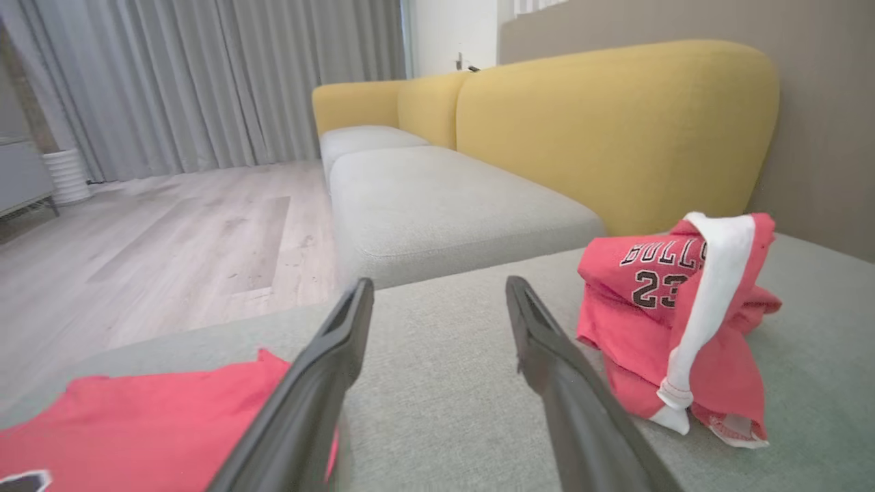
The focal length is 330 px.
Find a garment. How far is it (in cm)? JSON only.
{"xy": [688, 371], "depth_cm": 19.0}
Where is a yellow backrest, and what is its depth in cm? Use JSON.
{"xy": [633, 127], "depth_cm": 68.9}
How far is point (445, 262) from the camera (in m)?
0.611
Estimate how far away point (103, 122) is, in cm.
268.7
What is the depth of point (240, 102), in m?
2.973
